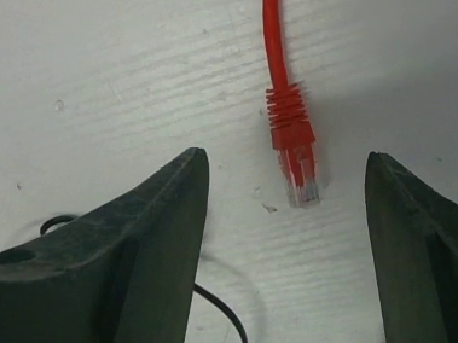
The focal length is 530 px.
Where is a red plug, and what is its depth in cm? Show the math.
Position in the image: (287, 109)
Edge pixels: (282, 90), (308, 205)
Size in pixels = sqrt((308 - 282)^2 + (205 - 90)^2) = 118 px
True size: about 4.4 cm
Distance = focal length * true size / size in pixels = 530 * 4.4 / 118 = 19.8 cm
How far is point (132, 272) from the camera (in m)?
0.078
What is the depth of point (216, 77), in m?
0.194
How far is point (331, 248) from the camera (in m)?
0.195
